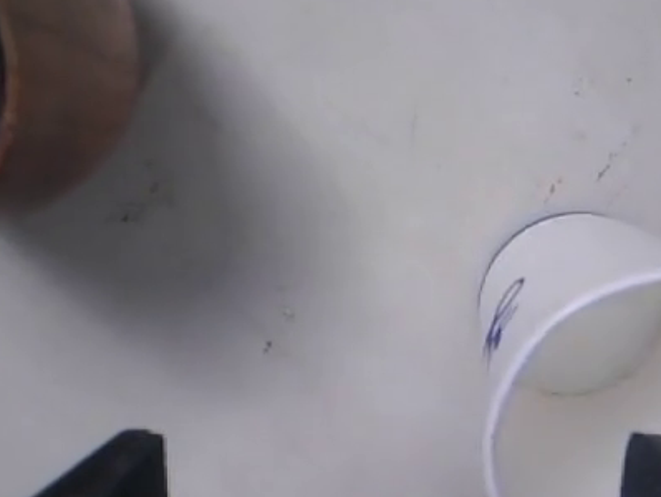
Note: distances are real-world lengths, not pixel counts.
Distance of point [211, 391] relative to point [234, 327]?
0.8 in
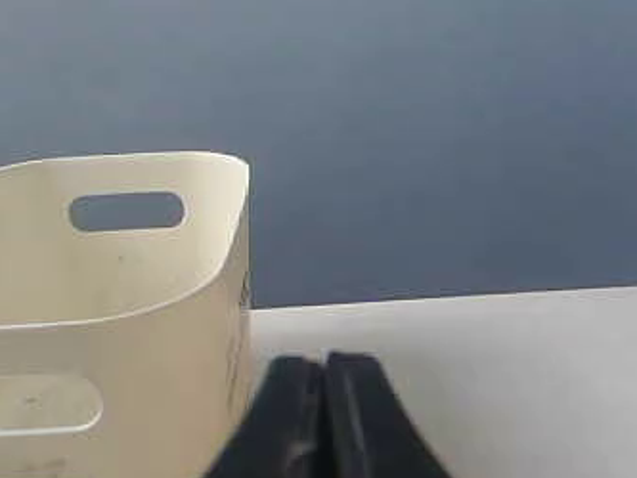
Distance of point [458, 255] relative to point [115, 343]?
28.9 in
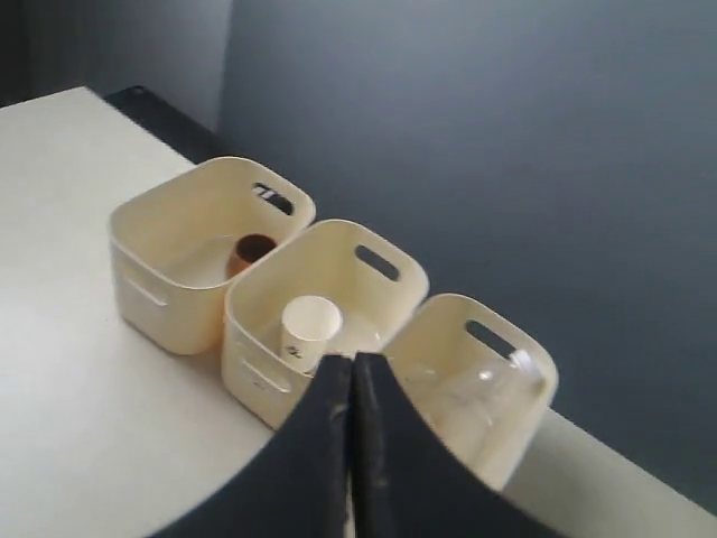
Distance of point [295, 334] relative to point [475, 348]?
9.4 in
